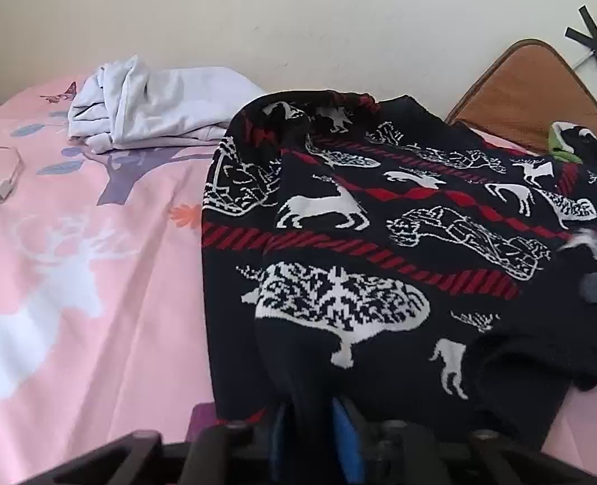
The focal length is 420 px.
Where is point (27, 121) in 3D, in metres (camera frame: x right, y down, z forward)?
(-0.315, -0.153, 0.400)

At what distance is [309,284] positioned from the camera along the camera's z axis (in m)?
0.200

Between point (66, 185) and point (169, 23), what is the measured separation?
35.9 centimetres

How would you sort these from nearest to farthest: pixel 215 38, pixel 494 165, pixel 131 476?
pixel 131 476, pixel 494 165, pixel 215 38

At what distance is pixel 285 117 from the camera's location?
37.4cm

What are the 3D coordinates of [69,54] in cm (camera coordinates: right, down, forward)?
(-34.3, -29.7, 51.7)

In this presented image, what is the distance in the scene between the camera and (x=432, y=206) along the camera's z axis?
30.9 centimetres

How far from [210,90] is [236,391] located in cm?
39.6

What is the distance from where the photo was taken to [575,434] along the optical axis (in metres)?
0.162

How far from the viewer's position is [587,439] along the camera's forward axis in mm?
160

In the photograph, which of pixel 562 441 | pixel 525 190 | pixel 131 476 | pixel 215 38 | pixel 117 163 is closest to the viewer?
pixel 131 476

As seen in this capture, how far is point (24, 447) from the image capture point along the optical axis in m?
0.121

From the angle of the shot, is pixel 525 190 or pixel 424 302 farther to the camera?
pixel 525 190

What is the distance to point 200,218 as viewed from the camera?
10.47 inches

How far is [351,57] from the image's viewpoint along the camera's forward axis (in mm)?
565

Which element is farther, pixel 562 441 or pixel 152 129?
pixel 152 129

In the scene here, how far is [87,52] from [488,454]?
26.19 inches

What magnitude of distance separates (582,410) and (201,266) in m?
0.229

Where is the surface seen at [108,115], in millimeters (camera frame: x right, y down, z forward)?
(-180, -126, 357)

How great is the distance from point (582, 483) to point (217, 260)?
7.81 inches

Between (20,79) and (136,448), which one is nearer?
(136,448)

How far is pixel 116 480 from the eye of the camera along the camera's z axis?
0.211ft

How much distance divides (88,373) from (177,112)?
0.299 meters
